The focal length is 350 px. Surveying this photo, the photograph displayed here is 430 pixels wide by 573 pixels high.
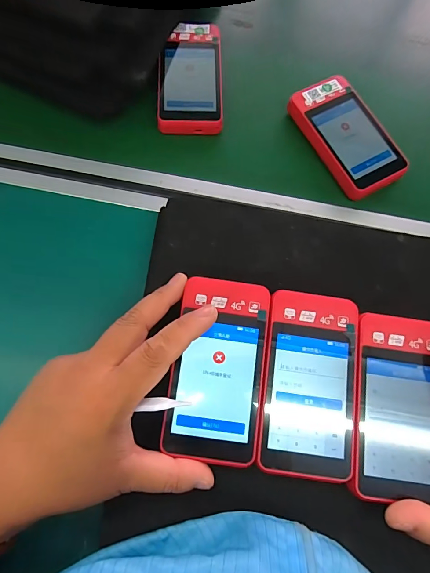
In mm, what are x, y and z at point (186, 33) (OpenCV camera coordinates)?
(-29, -256, 356)

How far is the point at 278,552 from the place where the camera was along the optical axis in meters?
0.169

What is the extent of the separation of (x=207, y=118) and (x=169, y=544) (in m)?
0.337

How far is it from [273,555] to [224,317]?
0.435ft

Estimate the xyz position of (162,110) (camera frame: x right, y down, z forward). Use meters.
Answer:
(-0.049, -0.166, 0.331)

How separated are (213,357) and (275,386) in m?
0.045

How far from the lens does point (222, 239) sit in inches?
11.08

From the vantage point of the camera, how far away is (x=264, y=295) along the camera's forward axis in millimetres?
249

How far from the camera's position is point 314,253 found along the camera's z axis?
28.4cm

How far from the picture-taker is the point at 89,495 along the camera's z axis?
0.198m

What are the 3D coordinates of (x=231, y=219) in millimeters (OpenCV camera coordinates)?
(14, -55, 288)

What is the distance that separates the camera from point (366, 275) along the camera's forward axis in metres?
0.280

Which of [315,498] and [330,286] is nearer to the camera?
[315,498]

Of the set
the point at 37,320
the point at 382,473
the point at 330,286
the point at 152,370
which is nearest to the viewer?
the point at 152,370

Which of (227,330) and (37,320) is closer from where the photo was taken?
(227,330)

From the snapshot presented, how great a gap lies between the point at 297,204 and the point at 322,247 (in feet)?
0.194

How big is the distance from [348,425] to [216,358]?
3.79 inches

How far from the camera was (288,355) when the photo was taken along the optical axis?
0.240m

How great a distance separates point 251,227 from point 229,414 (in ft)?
0.473

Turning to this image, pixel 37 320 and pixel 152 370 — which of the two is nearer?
pixel 152 370

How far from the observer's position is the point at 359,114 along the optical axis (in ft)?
1.117

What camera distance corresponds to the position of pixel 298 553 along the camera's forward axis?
17.2 cm

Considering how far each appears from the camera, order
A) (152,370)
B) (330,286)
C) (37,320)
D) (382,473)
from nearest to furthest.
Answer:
1. (152,370)
2. (382,473)
3. (330,286)
4. (37,320)
